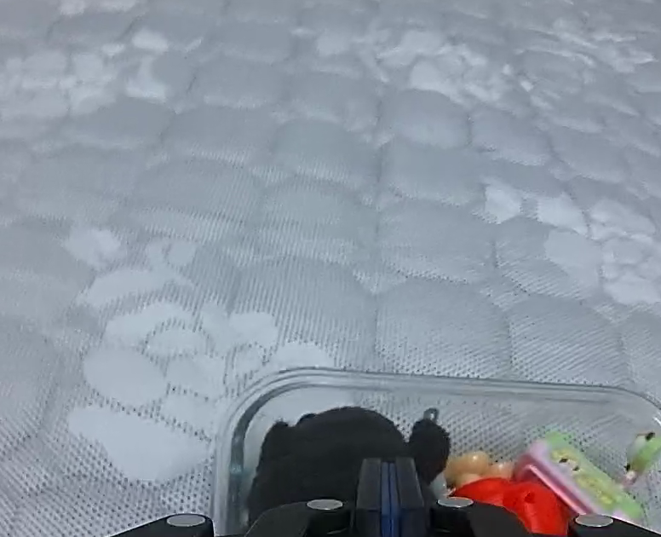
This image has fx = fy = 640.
[request] Work out which of the surface at column 505, row 413 and the surface at column 600, row 217 is closer to the camera. Tell me briefly.
[reply] The nearer one is the surface at column 505, row 413.
[request] For the surface at column 418, row 14 and the surface at column 162, row 384, whose distance to the camera is larger? Tell me briefly.
[reply] The surface at column 418, row 14, by depth.
[request] What's the range from the camera to the surface at column 568, row 43? Tell me briefly.
[reply] Around 25.6 in.
[request] Quick one: depth of the surface at column 485, row 8? Tell me briefly.
[reply] The camera is 26.3 in from the surface at column 485, row 8.
